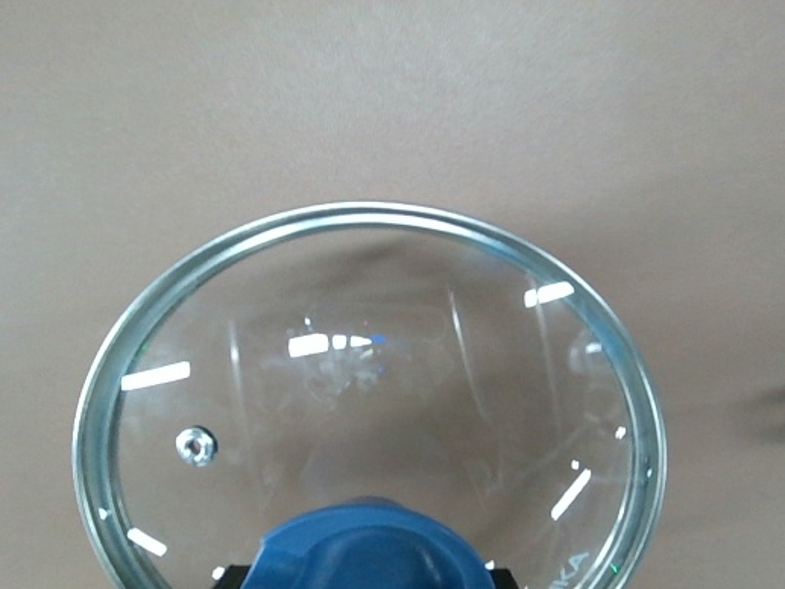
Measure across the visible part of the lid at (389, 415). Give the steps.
Physical span ≈ 16.9 cm
Endpoints: (80, 410), (661, 420)
Span in pixels = sqrt((661 - 80)^2 + (420 - 410)^2) = 581 px
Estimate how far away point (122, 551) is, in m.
0.181
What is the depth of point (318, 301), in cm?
25.4
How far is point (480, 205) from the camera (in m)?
0.254
